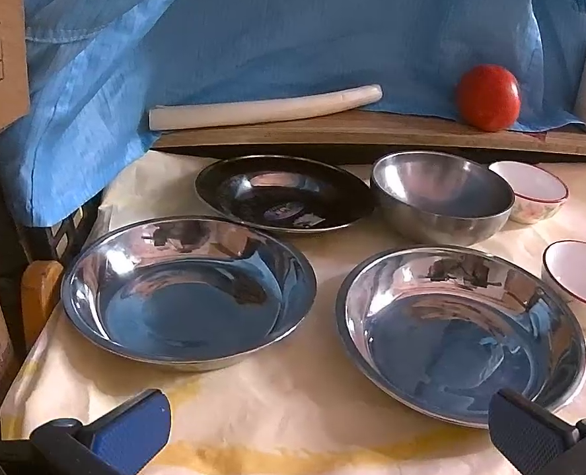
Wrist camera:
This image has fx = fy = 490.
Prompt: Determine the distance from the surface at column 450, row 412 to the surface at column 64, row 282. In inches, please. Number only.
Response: 10

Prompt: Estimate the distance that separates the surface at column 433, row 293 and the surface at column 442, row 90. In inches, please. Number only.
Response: 11

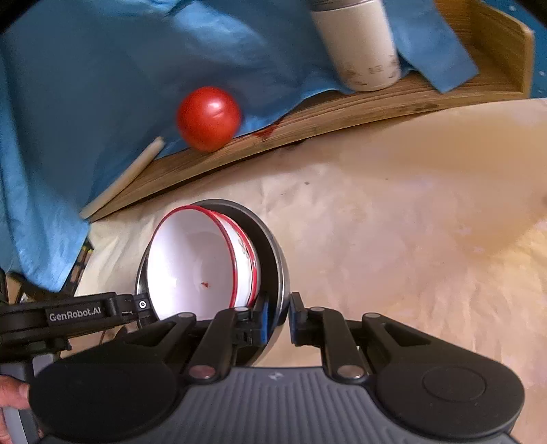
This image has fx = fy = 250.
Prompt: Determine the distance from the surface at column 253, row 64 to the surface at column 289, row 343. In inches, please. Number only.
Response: 11

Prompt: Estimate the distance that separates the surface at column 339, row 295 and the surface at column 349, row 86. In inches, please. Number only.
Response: 8

